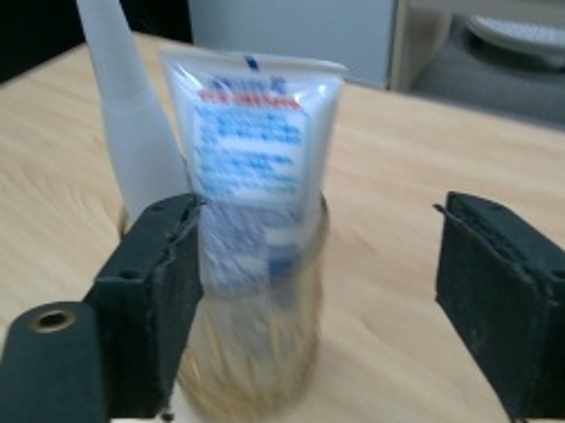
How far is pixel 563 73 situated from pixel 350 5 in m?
0.78

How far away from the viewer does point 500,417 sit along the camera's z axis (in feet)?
0.73

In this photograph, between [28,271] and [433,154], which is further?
[433,154]

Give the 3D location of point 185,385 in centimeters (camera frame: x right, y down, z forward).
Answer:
(-4.4, 7.9, 22.3)

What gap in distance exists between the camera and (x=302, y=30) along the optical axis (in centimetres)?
148.3

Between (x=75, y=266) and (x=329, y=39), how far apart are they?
130.7cm

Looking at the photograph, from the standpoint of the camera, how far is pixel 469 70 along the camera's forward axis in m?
1.63

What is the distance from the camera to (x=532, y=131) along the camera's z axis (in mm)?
385

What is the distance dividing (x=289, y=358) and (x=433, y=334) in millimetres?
88

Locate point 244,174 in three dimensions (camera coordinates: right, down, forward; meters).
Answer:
(-0.011, -0.011, 0.145)

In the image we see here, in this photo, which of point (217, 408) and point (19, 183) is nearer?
point (217, 408)

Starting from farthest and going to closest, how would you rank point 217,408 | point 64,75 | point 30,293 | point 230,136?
1. point 64,75
2. point 30,293
3. point 217,408
4. point 230,136

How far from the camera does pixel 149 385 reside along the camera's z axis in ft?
0.24

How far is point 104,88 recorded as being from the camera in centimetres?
13.3

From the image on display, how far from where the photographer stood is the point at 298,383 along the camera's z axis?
23.1cm

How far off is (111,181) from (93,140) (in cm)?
6.4

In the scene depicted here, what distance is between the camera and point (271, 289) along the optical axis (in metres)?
0.17

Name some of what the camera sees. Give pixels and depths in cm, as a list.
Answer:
- nozzle (111, 73): 12.9 cm
- cup (253, 309): 17.4 cm
- tube (253, 140): 14.2 cm
